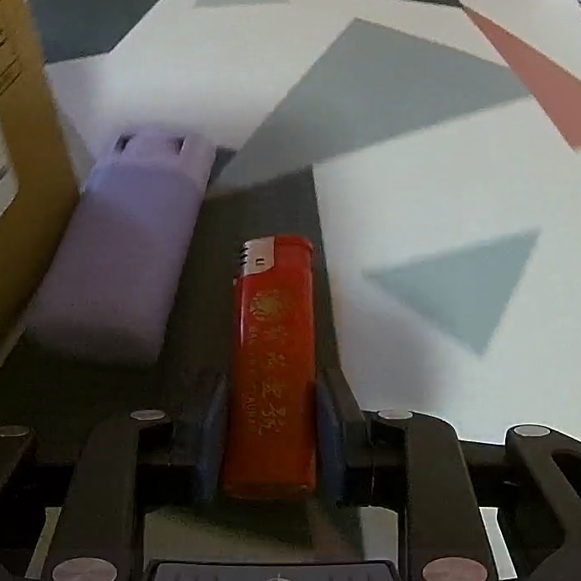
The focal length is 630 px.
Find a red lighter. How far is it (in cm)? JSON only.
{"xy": [272, 361], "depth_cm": 13.3}
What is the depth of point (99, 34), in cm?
32.7
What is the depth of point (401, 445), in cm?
9.5
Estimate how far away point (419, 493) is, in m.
0.07
